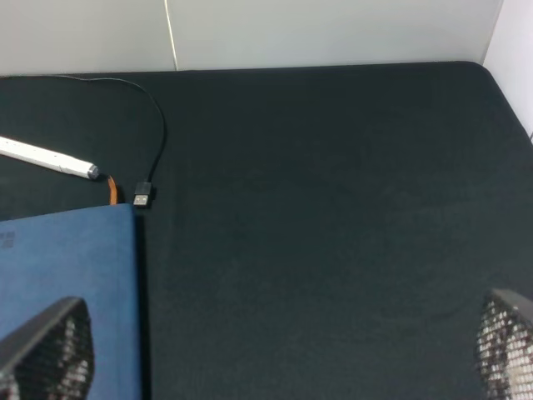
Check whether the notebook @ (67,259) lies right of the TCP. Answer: No.
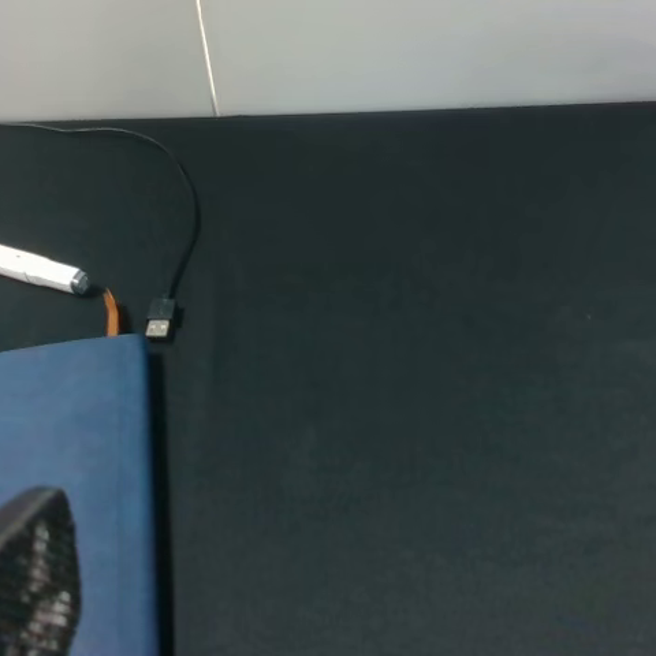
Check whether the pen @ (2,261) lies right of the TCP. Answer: No.
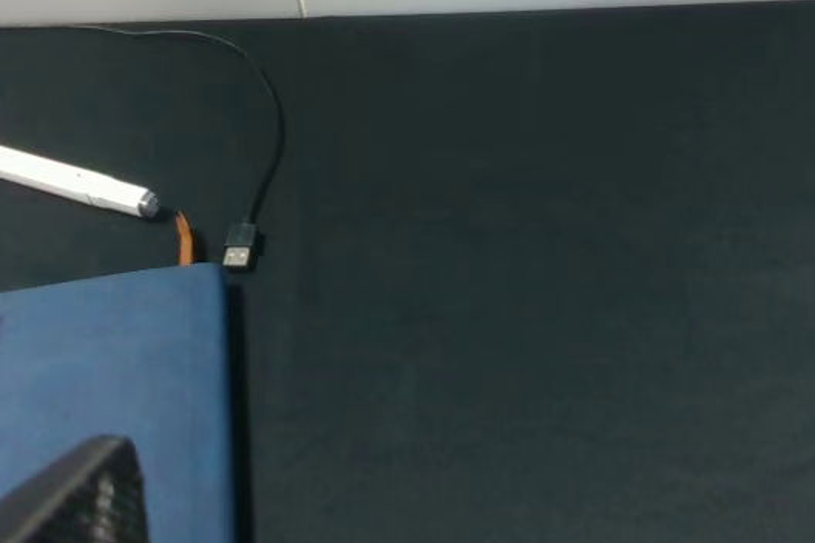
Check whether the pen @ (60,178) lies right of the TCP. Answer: No.
